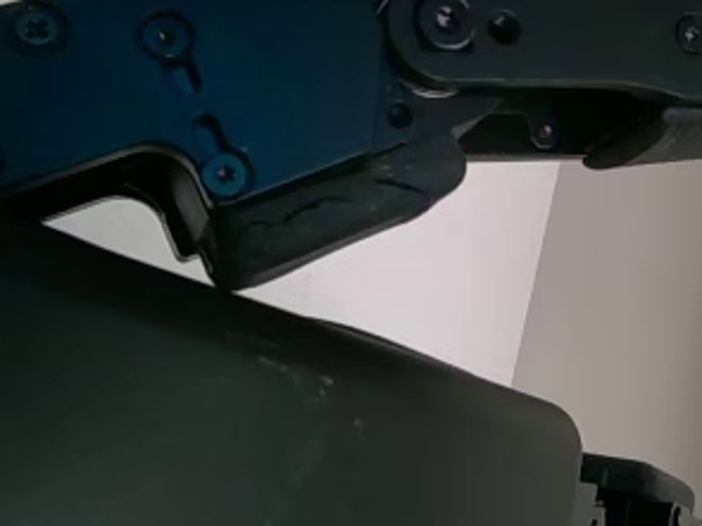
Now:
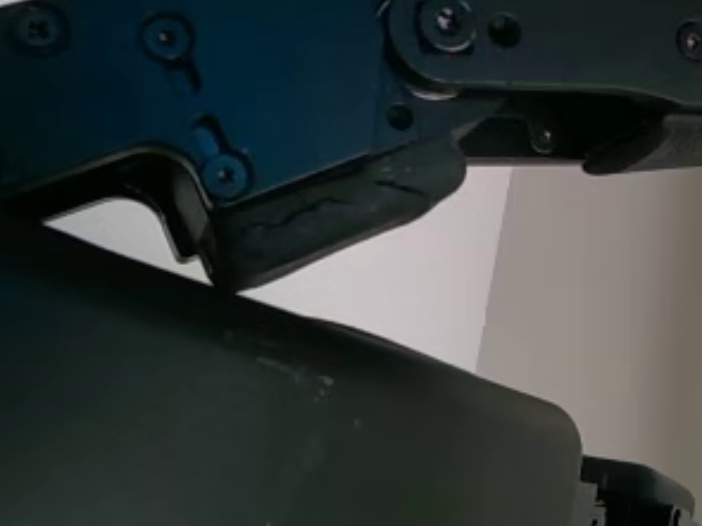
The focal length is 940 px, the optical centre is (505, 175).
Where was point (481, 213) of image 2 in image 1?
[517, 207]
